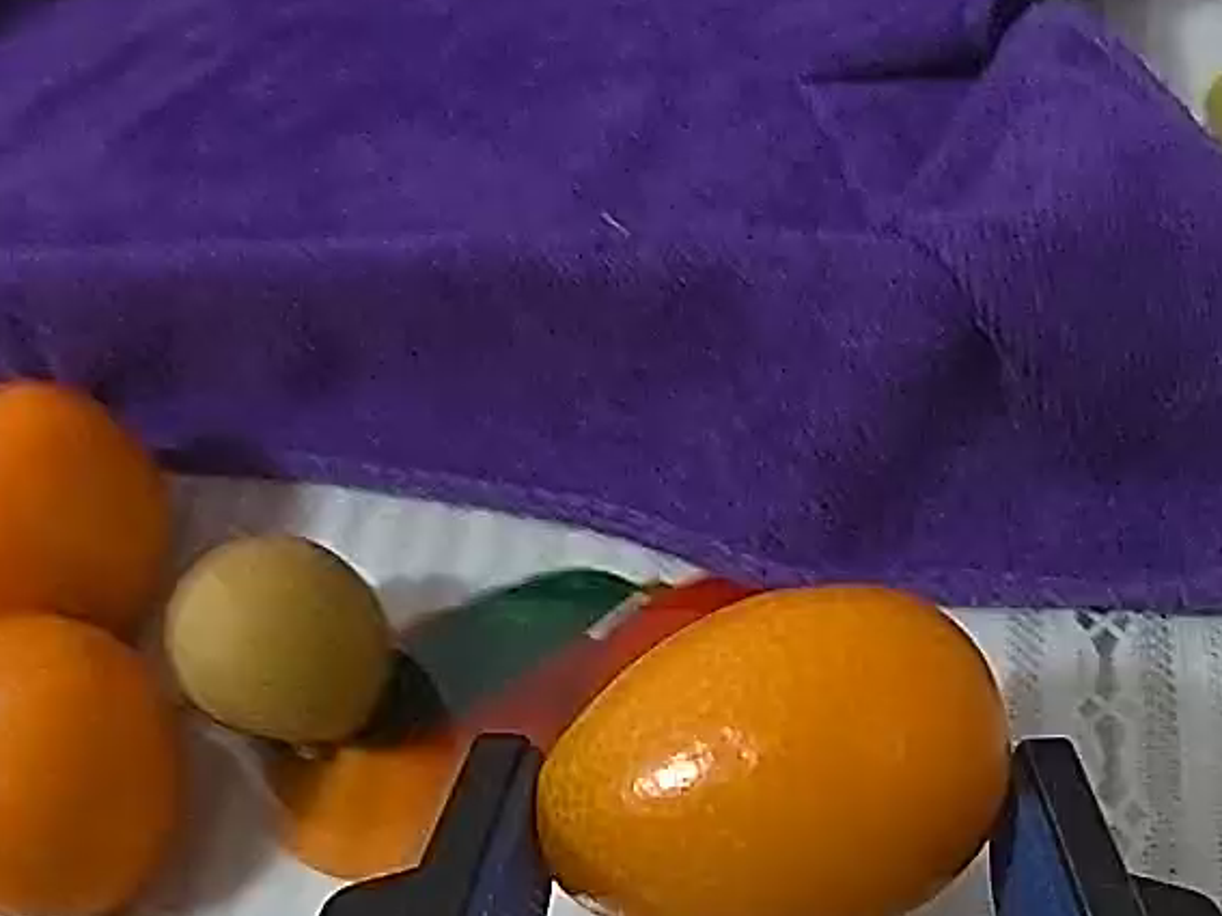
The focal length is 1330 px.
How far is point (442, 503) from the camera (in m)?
0.18
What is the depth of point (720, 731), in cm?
10.2
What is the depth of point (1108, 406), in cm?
15.3
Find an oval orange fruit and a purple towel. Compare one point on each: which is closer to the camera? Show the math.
Oval orange fruit: at (774, 768), depth ≈ 10.0 cm
Purple towel: at (490, 175), depth ≈ 23.3 cm
Depths: 10.0 < 23.3
Answer: oval orange fruit
